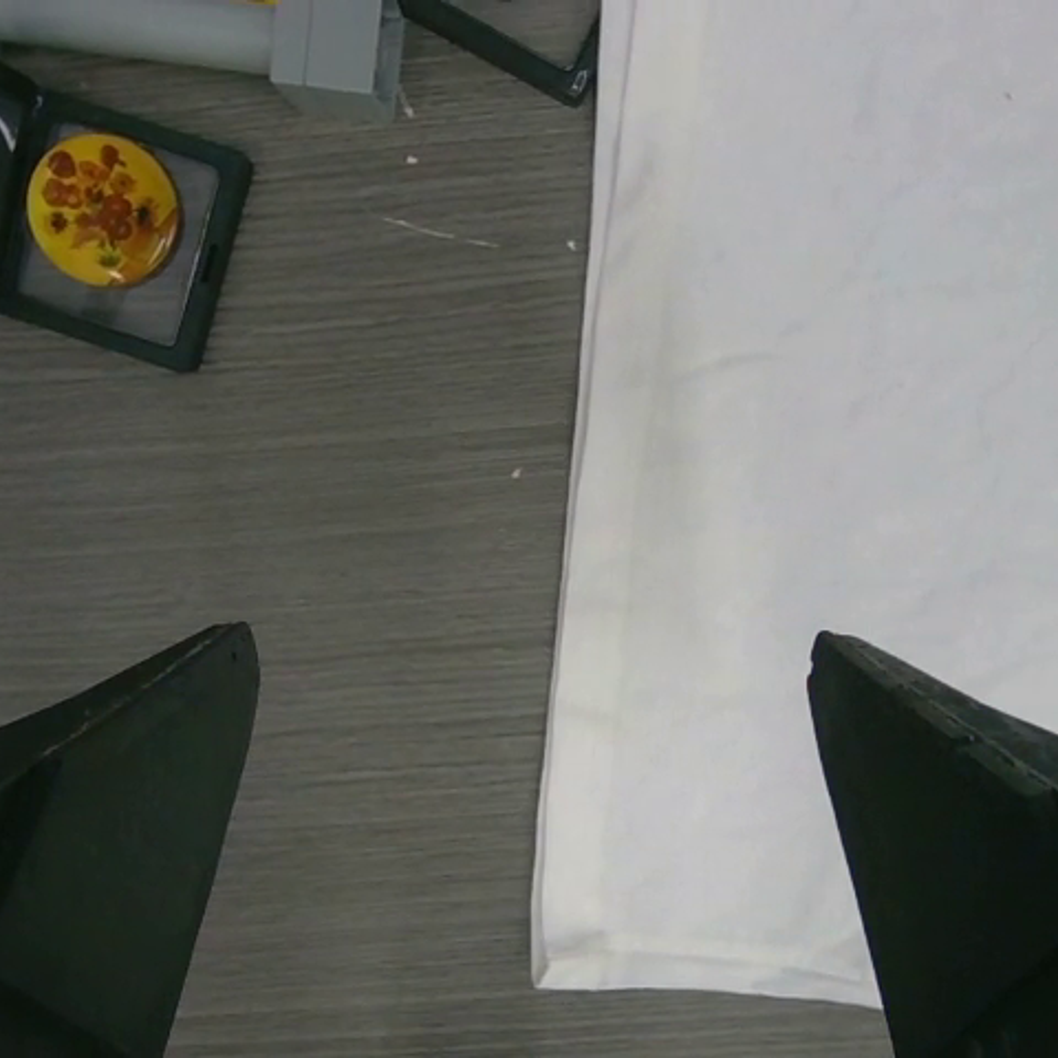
The real-world width of the brooch is close to 4.4 cm.
The direct distance between the brooch @ (104, 210) and the open black case @ (184, 289) works out to 3.1 cm.
